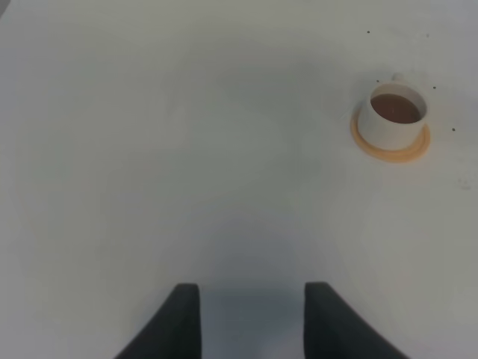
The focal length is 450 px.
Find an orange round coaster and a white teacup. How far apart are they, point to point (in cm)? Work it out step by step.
Orange round coaster: pixel (412, 152), depth ≈ 41.1 cm
White teacup: pixel (387, 134), depth ≈ 39.5 cm
Offset across the image ≈ 3.1 cm
Depth offset = 41.1 − 39.5 = 1.6 cm
Total distance = √(offset across the image² + depth offset²) = √(3.1² + 1.6²) = 3.5 cm
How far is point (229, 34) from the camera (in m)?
0.496
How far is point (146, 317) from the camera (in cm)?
33.3
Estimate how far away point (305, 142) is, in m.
0.419
